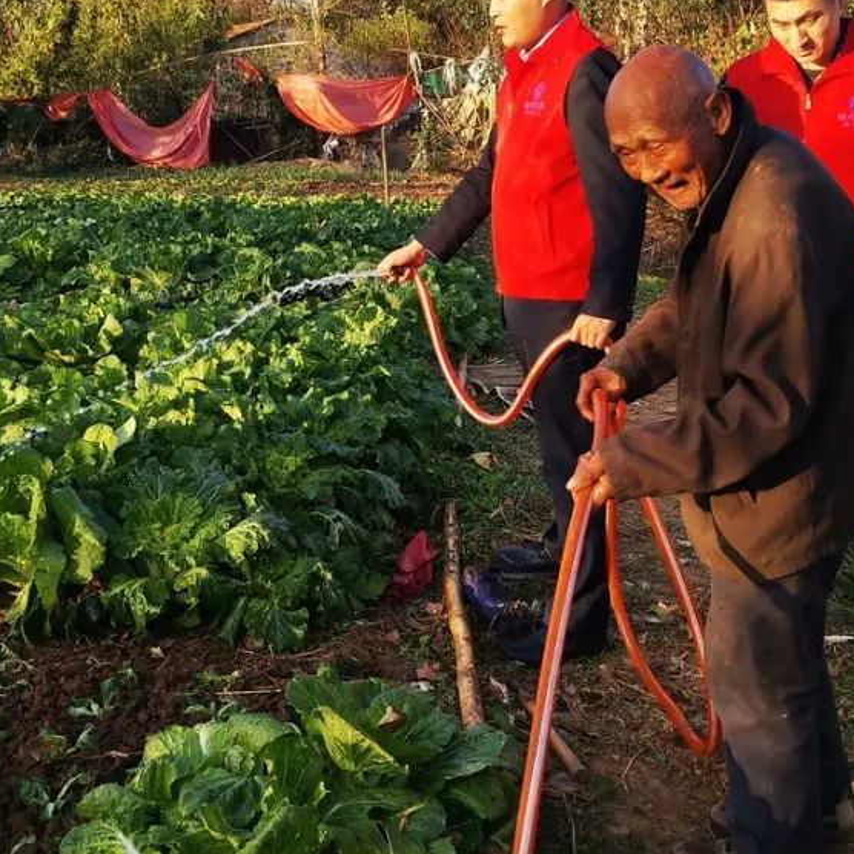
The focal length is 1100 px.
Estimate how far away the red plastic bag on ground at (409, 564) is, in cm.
425.0
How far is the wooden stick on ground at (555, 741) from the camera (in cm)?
314.3
